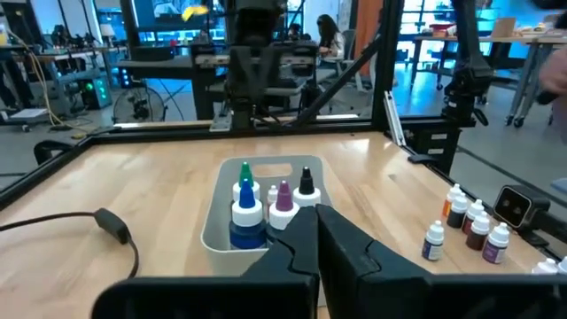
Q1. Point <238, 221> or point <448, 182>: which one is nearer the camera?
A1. point <238, 221>

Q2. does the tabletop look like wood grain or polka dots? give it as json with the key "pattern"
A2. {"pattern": "wood grain"}

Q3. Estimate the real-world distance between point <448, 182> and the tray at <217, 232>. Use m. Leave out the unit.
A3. 0.42

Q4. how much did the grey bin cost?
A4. can't tell from the photo

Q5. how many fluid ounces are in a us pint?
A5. 16 fluid ounces

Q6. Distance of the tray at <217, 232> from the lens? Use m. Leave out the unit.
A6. 0.29

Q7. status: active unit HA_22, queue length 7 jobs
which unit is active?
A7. HA_22

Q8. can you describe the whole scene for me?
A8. a light wooden table with a dark frame around it holds a grey bin of bottles with coloured tips, and some small dropper bottles stand off to the right. black gripper fingers reach in from the bottom of the view. behind the table is a busy lab or office space with desks, screens and a person sitting down.

